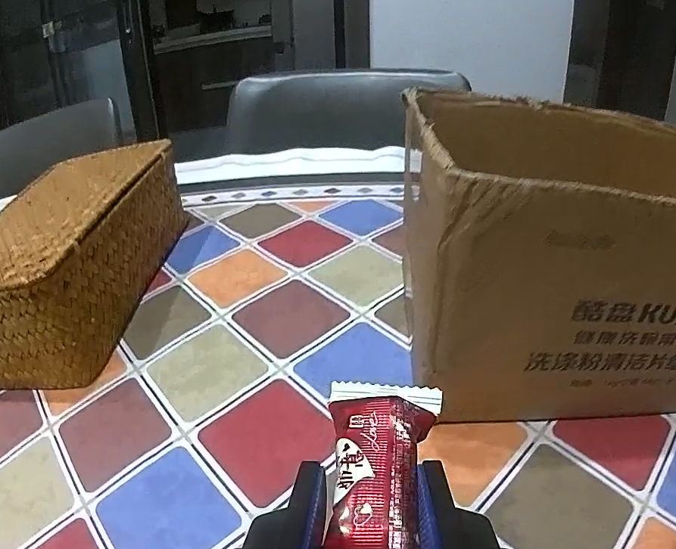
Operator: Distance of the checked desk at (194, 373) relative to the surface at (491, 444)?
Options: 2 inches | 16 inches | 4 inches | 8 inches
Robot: 8 inches
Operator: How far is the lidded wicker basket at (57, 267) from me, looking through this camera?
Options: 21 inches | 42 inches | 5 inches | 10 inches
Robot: 10 inches
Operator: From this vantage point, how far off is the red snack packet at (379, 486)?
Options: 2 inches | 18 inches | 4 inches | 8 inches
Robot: 4 inches
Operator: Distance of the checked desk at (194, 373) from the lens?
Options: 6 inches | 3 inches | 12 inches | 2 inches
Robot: 12 inches
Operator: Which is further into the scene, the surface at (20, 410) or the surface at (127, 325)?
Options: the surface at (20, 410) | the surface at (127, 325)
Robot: the surface at (127, 325)
